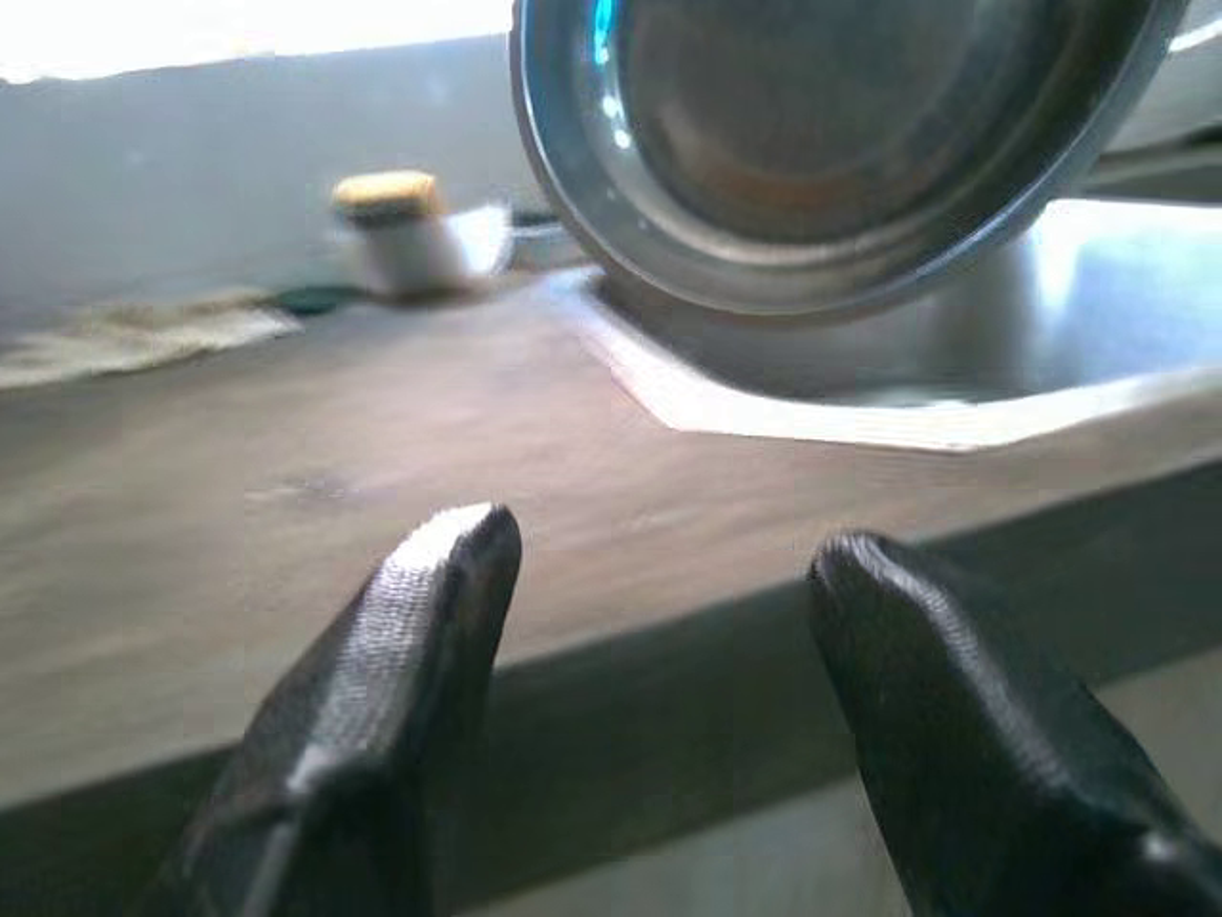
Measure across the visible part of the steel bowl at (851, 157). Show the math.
Actual span ≈ 19.0 cm
Endpoints: (531, 157), (1095, 157)
Apparent span = 1095 − 531 = 564 px
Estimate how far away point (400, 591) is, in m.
0.074
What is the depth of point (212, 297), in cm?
66.8
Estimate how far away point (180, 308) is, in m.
0.659
